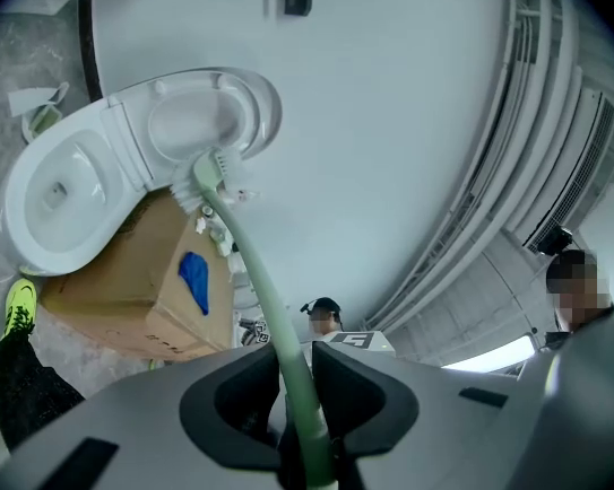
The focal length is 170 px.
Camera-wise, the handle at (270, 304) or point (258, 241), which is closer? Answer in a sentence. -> From the camera's viewpoint, the closer of the handle at (270, 304) and point (258, 241) is the handle at (270, 304).
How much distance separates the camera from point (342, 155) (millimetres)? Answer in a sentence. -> The camera sees point (342, 155) at a depth of 869 mm.
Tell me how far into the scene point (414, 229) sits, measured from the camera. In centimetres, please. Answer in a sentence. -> From the lens, point (414, 229) is about 140.4 cm away.
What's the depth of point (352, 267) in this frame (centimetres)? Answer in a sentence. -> The camera sees point (352, 267) at a depth of 156.5 cm.
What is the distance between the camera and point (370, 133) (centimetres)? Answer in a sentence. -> Measured from the camera, point (370, 133) is 81.1 cm away.
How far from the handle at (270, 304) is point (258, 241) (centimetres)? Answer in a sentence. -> The Euclidean distance from point (258, 241) to the handle at (270, 304) measures 106.9 cm.
